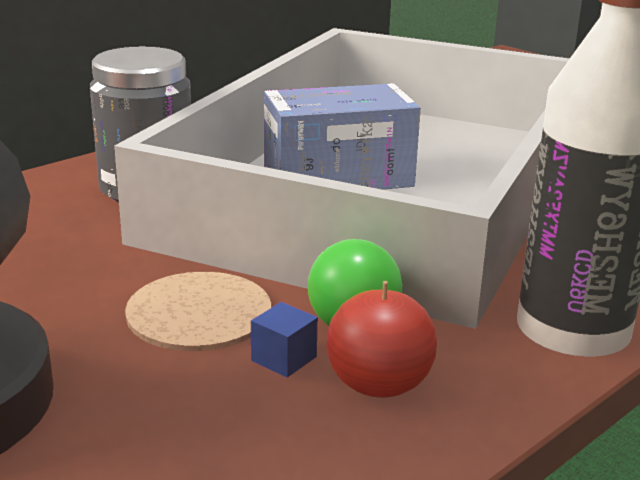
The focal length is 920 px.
The block @ (284,339) appears at a camera distance of 509 millimeters.
Of the box @ (344,134) and the coaster @ (196,311), the more distant from the viewpoint is the box.
Measured from the camera, the closer of the ball @ (349,275) and the spot at (179,145) is the ball @ (349,275).
